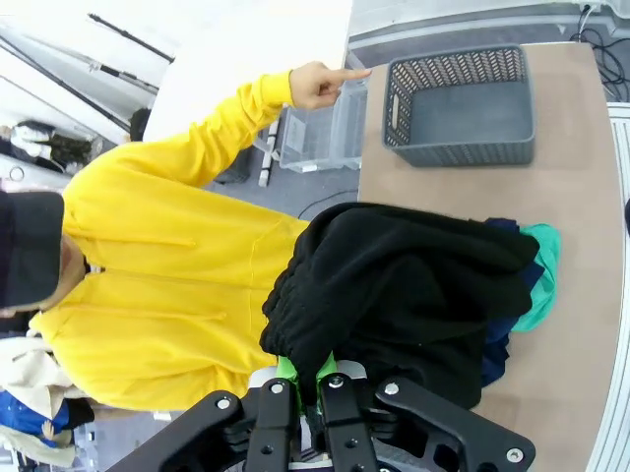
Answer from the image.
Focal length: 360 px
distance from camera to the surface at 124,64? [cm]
252.0 cm.
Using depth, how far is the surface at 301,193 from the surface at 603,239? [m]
1.752 m.
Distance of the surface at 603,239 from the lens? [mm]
508 mm.
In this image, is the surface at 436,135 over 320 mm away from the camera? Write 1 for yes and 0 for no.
1
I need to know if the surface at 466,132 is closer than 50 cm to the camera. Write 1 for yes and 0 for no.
0
